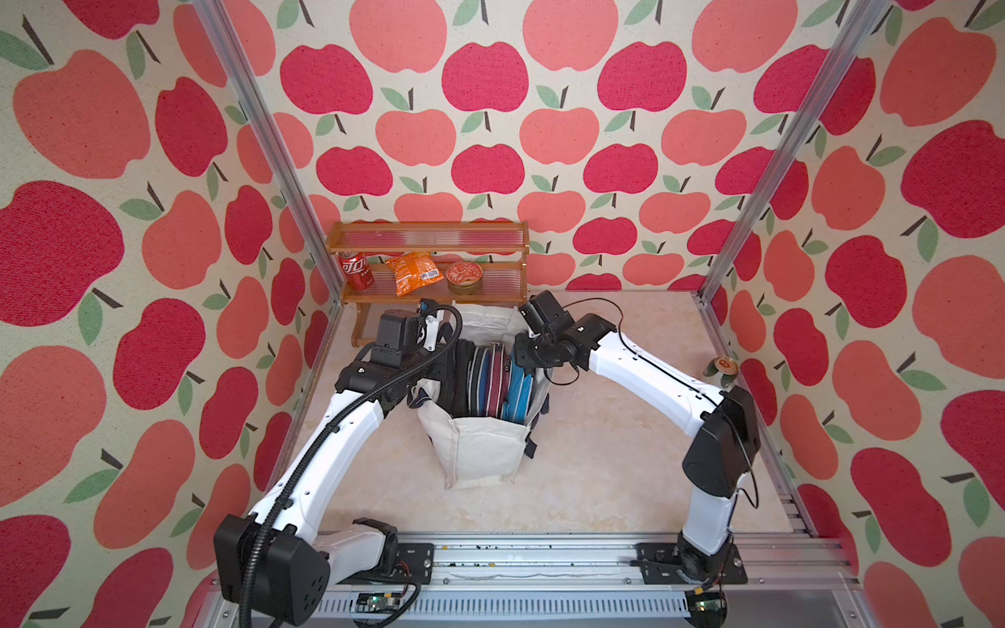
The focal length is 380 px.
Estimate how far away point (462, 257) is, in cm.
118.5
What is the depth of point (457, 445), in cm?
73.3
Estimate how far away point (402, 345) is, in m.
0.596
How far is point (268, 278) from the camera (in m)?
0.896
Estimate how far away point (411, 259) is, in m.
1.028
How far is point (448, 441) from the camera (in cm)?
73.0
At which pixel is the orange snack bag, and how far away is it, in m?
(413, 271), 1.006 m
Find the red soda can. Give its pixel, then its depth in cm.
(356, 269), 96.1 cm
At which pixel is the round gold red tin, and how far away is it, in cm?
(462, 277), 100.6 cm
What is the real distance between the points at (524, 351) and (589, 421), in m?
0.321
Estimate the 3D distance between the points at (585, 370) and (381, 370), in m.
0.311
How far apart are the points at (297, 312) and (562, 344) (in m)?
0.779
